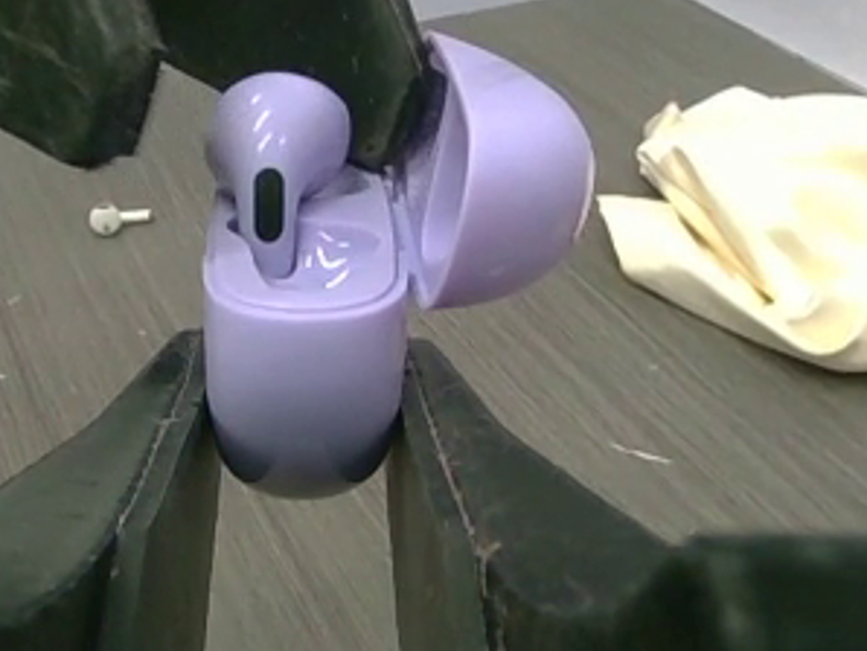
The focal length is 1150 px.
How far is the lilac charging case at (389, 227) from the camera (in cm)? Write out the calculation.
True size ~ 4.7 cm
Opposite edges: (215, 425), (525, 74)
Apparent size = sqrt((525 - 215)**2 + (425 - 74)**2) = 468 px
Depth = focal length * true size / apparent size = 1150 * 4.7 / 468 = 11.5 cm
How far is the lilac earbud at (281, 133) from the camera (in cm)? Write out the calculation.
True size ~ 1.6 cm
Opposite edges: (238, 227), (307, 80)
Apparent size = sqrt((307 - 238)**2 + (227 - 80)**2) = 162 px
Depth = focal length * true size / apparent size = 1150 * 1.6 / 162 = 11.4 cm
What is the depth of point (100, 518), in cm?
8.6
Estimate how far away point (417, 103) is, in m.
0.13
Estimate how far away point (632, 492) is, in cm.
43.0
